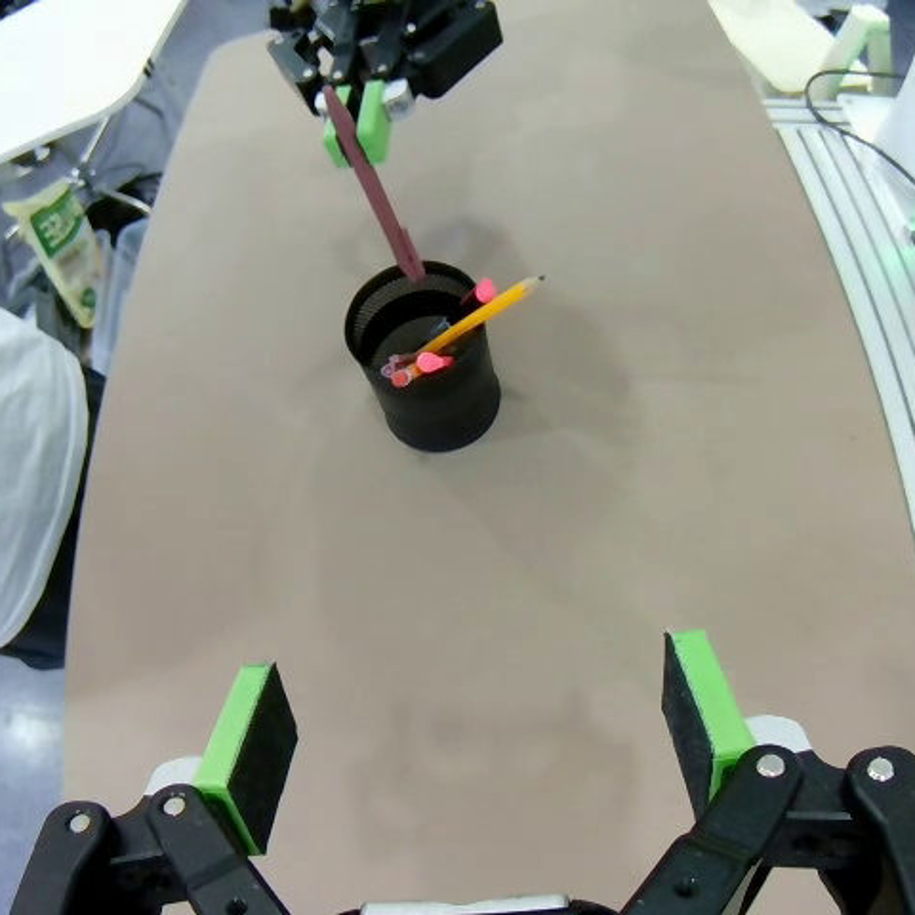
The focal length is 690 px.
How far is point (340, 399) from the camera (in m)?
0.490
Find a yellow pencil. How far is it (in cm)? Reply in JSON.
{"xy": [492, 305], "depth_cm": 35.8}
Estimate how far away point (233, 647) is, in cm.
43.2
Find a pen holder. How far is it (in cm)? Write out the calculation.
Position in the image: (443, 410)
Edge pixels: (399, 269), (444, 451)
Size in the image = sqrt((444 - 399)^2 + (451 - 269)^2) = 187 px
Real size ≈ 12.1 cm
Depth = focal length * real size / size in the image = 690 * 12.1 / 187 = 44.6 cm
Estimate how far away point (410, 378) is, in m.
0.357
